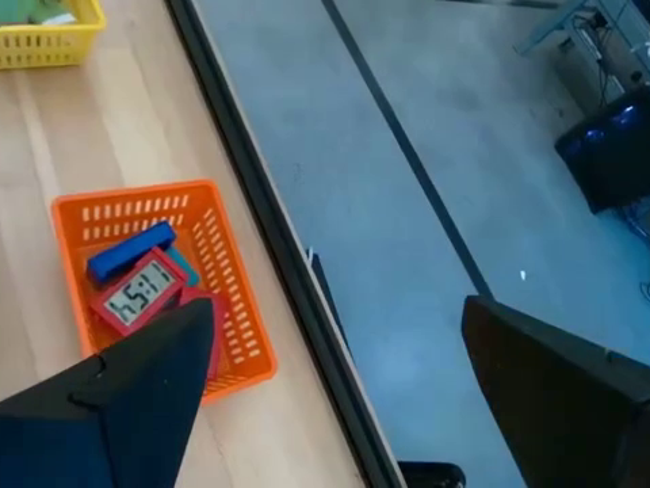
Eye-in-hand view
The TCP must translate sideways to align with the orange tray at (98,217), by 6.1 in to the left.
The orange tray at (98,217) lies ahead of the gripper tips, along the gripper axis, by 7.8 in.
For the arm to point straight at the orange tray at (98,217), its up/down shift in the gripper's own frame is 1.5 in down.
